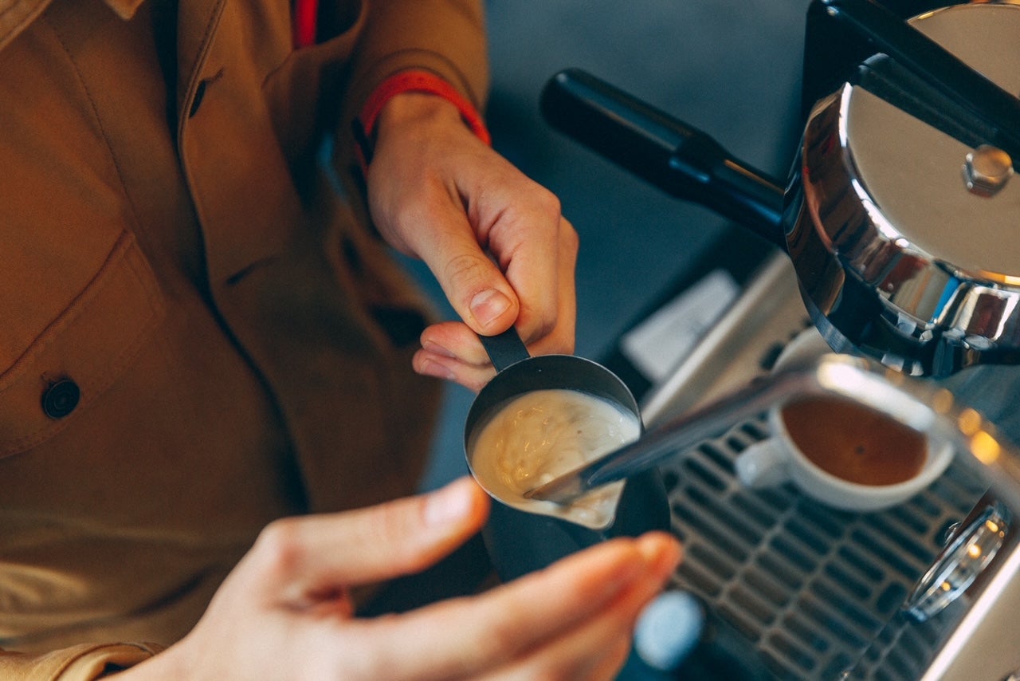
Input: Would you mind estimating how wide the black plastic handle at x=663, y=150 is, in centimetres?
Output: 3.1 centimetres
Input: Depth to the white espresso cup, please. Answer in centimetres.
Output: 62.4 centimetres
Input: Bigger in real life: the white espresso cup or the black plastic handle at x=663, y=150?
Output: the black plastic handle
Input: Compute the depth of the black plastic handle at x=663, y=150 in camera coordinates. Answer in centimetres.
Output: 57.4 centimetres
